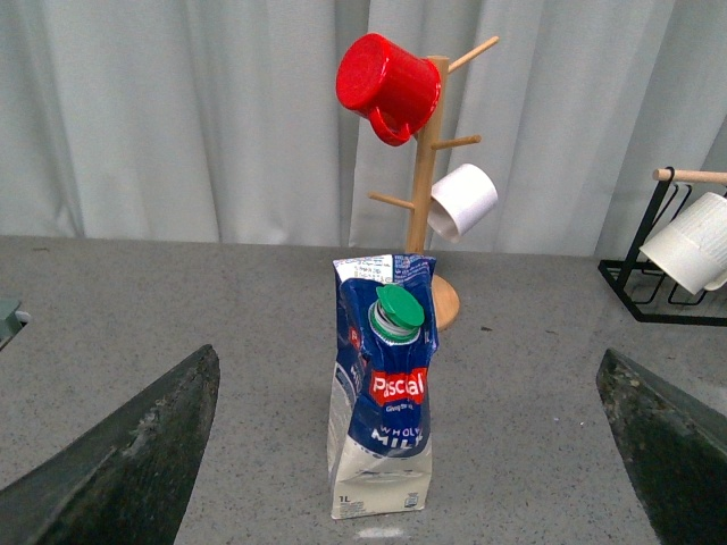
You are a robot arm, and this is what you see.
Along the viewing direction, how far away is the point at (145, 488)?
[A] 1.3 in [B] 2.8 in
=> B
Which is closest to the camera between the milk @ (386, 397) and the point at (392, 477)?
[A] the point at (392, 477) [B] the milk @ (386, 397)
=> B
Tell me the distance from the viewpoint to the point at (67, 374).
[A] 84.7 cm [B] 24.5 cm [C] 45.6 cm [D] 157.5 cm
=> C
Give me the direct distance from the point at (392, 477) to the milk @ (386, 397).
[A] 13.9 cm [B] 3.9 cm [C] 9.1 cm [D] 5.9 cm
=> C
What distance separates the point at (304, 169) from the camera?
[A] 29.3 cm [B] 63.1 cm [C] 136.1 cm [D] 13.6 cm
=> B
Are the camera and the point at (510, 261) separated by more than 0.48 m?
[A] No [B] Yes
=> B
